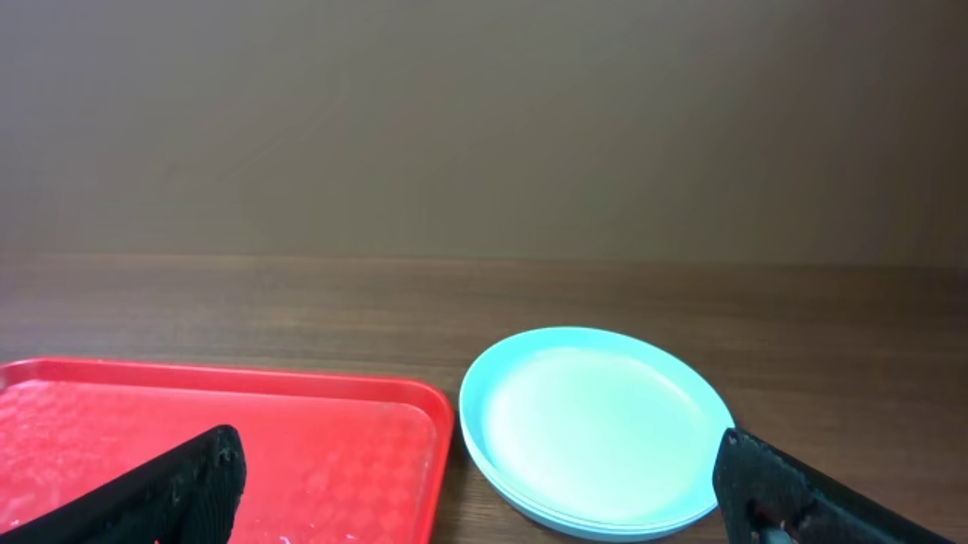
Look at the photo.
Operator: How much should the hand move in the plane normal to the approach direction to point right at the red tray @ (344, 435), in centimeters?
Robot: 10.0 cm to the left; 18.6 cm down
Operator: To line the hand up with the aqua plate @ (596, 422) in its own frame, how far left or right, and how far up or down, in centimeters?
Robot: 8.4 cm to the right; 17.8 cm down
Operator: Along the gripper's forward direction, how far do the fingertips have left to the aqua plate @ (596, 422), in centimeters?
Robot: 20.8 cm
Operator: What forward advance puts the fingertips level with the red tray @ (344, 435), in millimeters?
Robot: 201 mm
